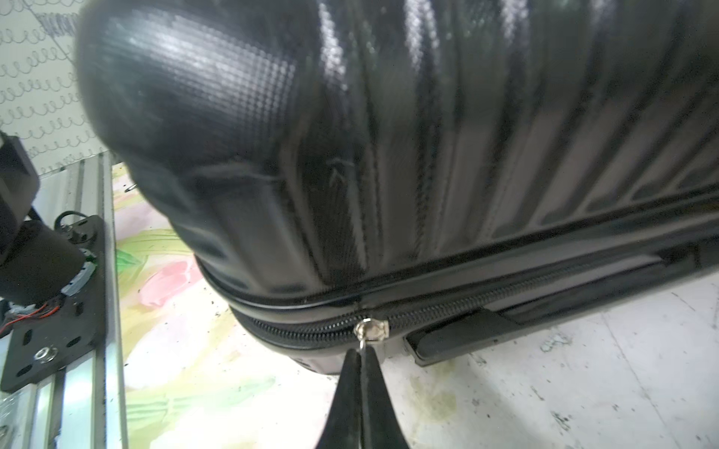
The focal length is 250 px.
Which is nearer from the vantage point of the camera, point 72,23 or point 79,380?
point 79,380

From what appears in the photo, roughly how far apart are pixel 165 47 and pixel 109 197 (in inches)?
18.26

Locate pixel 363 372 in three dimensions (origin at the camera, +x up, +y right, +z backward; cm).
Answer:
(-4.4, 0.2, -7.9)

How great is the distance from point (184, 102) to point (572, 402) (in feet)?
0.851

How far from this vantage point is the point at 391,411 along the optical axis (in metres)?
0.066

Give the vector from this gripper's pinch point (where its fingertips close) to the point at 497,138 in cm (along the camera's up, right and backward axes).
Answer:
(7.0, 3.5, 3.1)

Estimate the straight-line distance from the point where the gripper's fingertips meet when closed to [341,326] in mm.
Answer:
16

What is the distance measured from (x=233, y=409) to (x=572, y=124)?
248mm

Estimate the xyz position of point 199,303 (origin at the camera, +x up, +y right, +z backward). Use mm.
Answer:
(-77, -155, -251)

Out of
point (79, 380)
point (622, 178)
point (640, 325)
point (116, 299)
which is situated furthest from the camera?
point (116, 299)

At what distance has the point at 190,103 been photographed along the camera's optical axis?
0.177 ft

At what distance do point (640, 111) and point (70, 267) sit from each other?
42.8 cm

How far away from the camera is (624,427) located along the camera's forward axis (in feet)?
0.527

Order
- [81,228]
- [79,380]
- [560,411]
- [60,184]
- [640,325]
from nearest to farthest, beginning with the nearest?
[560,411] → [640,325] → [79,380] → [81,228] → [60,184]

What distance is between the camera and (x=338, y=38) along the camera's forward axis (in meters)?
0.052

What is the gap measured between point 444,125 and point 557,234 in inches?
2.83

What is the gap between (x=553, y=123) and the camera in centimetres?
6.5

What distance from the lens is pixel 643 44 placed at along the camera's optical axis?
5.8 centimetres

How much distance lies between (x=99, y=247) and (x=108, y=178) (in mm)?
170

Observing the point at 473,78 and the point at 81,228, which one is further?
the point at 81,228

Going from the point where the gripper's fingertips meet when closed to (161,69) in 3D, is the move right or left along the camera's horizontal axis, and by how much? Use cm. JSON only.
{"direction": "left", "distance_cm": 4.2}

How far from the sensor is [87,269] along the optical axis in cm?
27.3

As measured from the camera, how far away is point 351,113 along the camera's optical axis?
56 mm

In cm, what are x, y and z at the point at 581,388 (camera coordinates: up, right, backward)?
(-11.0, 15.7, -17.6)

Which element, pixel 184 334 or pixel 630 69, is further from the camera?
pixel 184 334

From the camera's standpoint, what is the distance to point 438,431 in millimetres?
169

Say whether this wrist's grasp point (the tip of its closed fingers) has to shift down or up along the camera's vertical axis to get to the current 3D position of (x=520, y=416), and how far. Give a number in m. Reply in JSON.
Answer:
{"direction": "down", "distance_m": 0.073}
